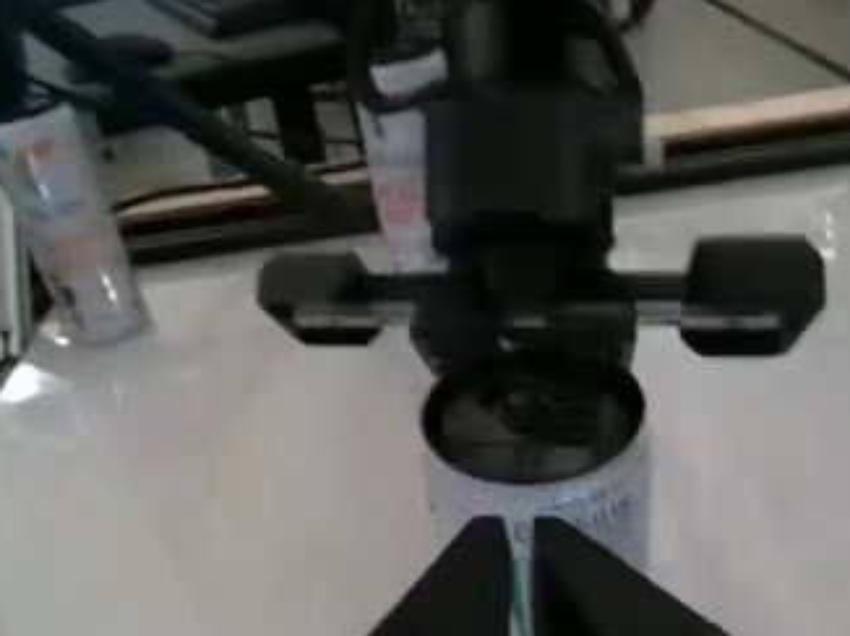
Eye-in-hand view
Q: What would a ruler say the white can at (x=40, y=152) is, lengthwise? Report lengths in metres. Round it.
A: 0.16
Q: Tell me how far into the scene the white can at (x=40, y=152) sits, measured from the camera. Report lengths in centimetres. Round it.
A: 51
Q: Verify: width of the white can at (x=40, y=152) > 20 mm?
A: yes
